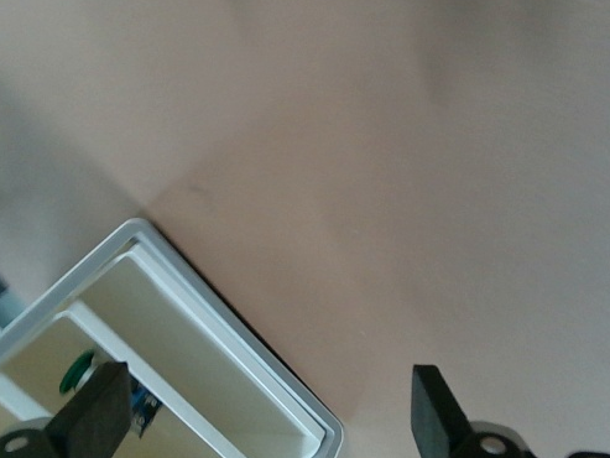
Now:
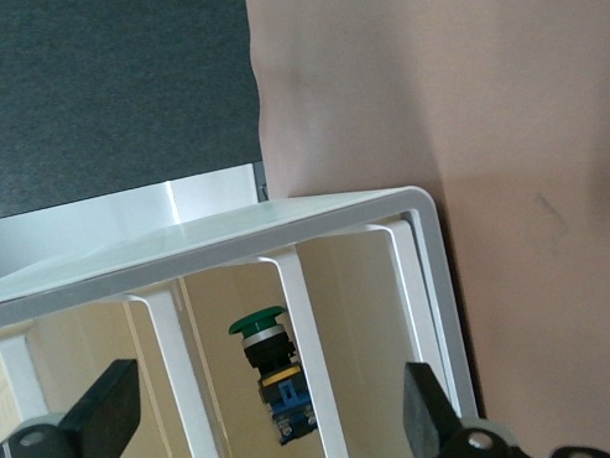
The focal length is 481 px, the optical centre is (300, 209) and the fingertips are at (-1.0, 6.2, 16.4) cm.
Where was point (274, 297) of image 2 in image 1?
[80, 347]
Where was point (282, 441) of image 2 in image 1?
[141, 430]
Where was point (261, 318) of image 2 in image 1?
[80, 366]
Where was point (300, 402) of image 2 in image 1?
[140, 396]
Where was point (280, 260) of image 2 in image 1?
[69, 309]
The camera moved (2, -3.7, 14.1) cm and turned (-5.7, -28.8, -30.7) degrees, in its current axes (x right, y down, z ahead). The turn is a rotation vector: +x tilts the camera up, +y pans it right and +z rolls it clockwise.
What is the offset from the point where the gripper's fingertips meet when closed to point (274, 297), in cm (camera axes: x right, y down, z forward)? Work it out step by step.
Match in image 1: (80, 347)
Lens distortion: small
With the camera's turn undone = (80, 347) rotated by (5.7, 28.8, 30.7) degrees = (305, 230)
Parallax in y = 230 − 297 = -67 px
Pixels from centre = 230 − 209 = 21 px
Depth = (focal length × move down − pixels from centre × move ahead) ÷ parallax = (481 × (-3.7) − 21 × 14.1) ÷ (-67) = (-1779.7 − 296.1) ÷ (-67) = -2075.8 ÷ (-67) = 31.0 cm
Right of the camera = (x − centre x) × depth ÷ focal length = (274 − 300) × 31.0 ÷ 481 = -1.7 cm
Down from the camera = (y − centre y) × depth ÷ focal length = (297 − 209) × 31.0 ÷ 481 = 5.7 cm
From the fingertips = (right, down, depth) − fingertips = (-1.7, 5.7, 31.0) − (-1.0, 6.2, 16.4) = (-0.7, -0.5, 14.6) cm
Between the fingers? no
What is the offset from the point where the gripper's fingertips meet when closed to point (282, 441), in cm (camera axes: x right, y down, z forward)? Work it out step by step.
Match in image 1: (141, 430)
Lens distortion: small
With the camera's turn undone = (141, 430) rotated by (5.7, 28.8, 30.7) degrees = (311, 322)
Parallax in y = 322 − 441 = -119 px
Pixels from centre = 322 − 209 = 113 px
Depth = (focal length × move down − pixels from centre × move ahead) ÷ parallax = (481 × (-3.7) − 113 × 14.1) ÷ (-119) = (-1779.7 − 1593.3) ÷ (-119) = -3373 ÷ (-119) = 28.3 cm
Right of the camera = (x − centre x) × depth ÷ focal length = (282 − 300) × 28.3 ÷ 481 = -1.1 cm
Down from the camera = (y − centre y) × depth ÷ focal length = (441 − 209) × 28.3 ÷ 481 = 13.6 cm
From the fingertips = (right, down, depth) − fingertips = (-1.1, 13.6, 28.3) − (-1.0, 6.2, 16.4) = (-0.1, 7.4, 11.9) cm
Between the fingers? no
